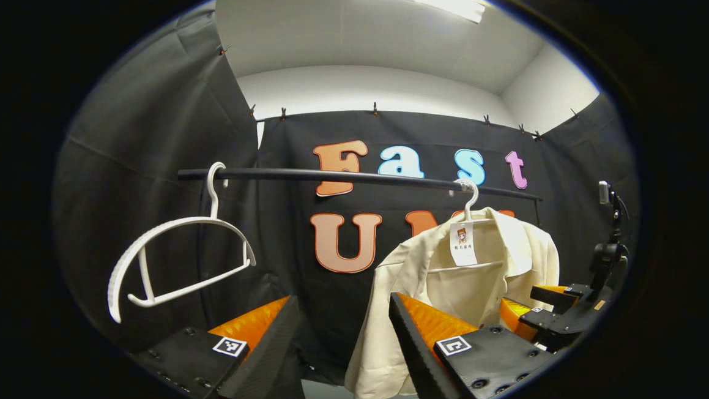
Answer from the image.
the cream-coloured collared shirt at (442,284) distance from lens: 32.6 cm
the black horizontal rail at (350,178) distance from lens: 29.0 cm
the white paper tag at (463,243) distance from lens: 30.5 cm
the surface at (380,155) distance from lens: 96.3 cm
the surface at (465,177) distance from lens: 88.2 cm
the surface at (421,139) distance from lens: 96.7 cm
camera range to the surface at (394,299): 12.5 cm
nearer to lens (the surface at (186,150) / the surface at (402,339)): the surface at (402,339)
